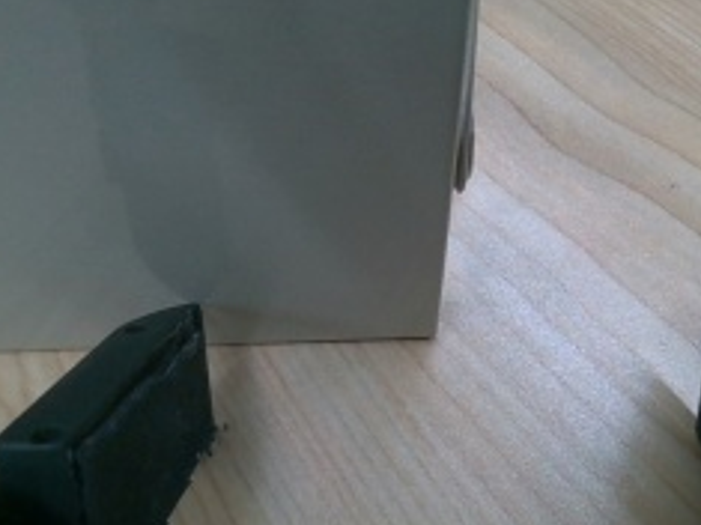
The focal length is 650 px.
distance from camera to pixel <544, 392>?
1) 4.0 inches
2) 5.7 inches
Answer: 1) 4.0 inches
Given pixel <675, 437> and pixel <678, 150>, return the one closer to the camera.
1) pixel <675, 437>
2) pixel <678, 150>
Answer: 1) pixel <675, 437>
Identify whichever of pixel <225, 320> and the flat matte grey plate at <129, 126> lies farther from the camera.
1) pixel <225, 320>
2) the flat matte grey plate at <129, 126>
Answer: 1) pixel <225, 320>
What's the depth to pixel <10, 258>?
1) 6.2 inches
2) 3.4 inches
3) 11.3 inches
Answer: 2) 3.4 inches
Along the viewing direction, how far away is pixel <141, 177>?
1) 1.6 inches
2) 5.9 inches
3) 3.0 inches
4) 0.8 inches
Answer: 3) 3.0 inches
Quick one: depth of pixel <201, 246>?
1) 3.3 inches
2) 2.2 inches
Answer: 1) 3.3 inches
